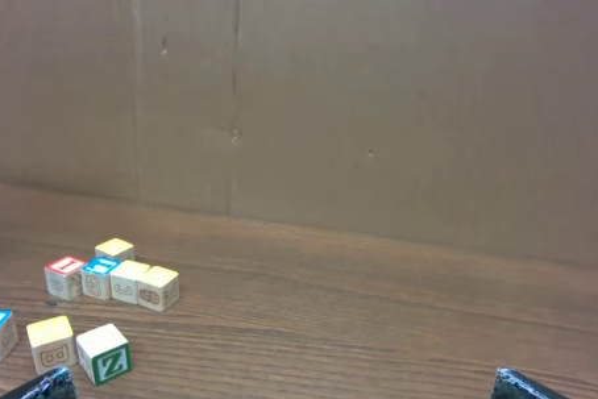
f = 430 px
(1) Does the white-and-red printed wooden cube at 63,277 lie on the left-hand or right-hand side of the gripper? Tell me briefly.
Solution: In this image, the white-and-red printed wooden cube at 63,277 sits on the gripper's left.
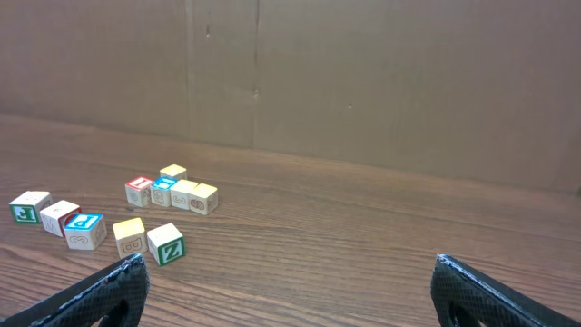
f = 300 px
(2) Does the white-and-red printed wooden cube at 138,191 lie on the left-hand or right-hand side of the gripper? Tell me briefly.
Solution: In this image, the white-and-red printed wooden cube at 138,191 sits on the gripper's left.
